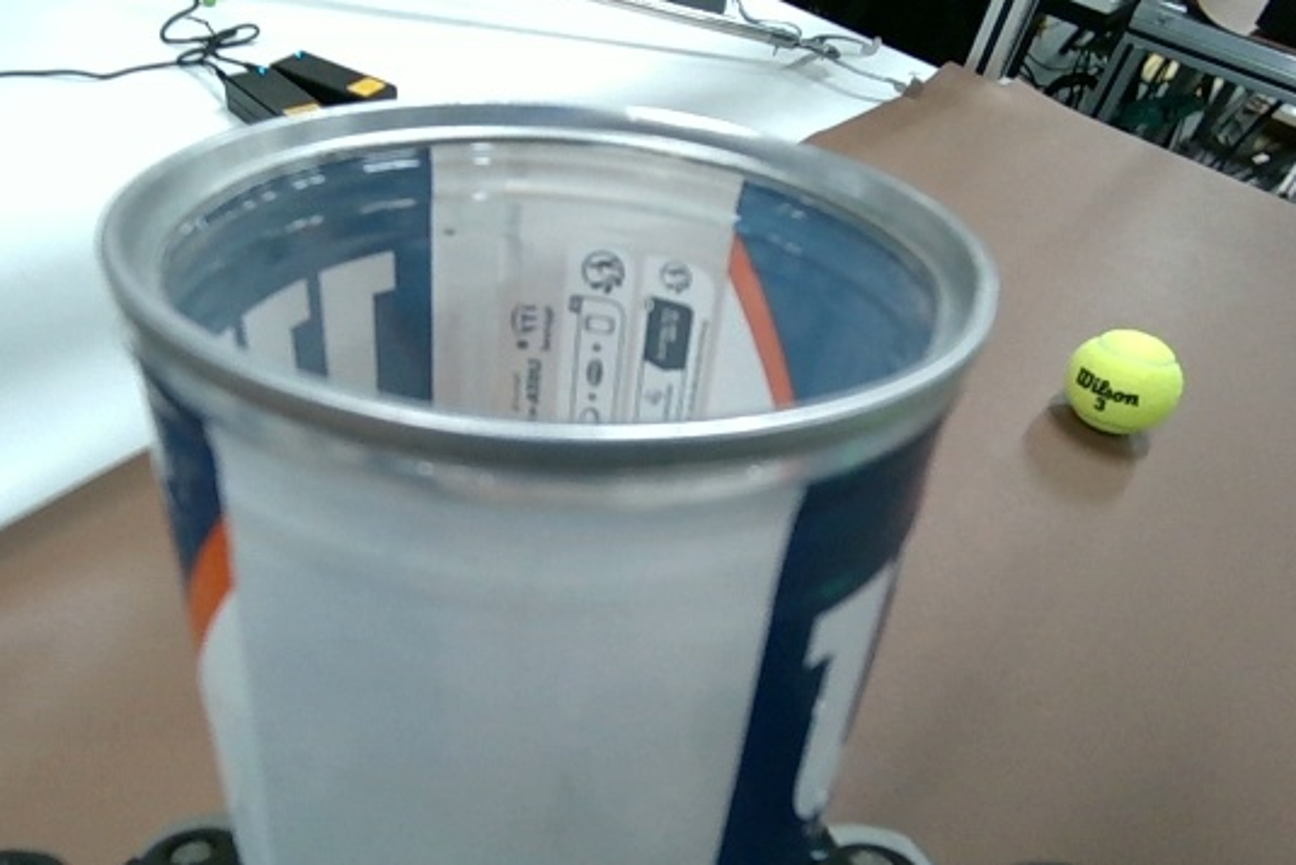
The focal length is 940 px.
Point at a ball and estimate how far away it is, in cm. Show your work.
Location: (1125, 374)
Opposite edges: (1103, 336), (1145, 429)
Span in pixels = √((1145 - 1103)² + (429 - 336)²) = 102 px
True span ≈ 6.5 cm
Distance = focal length · true span / span in pixels = 940 · 6.5 / 102 = 59.9 cm
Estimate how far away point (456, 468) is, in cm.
6.6
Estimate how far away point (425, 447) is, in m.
0.066
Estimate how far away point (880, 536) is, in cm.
8.2
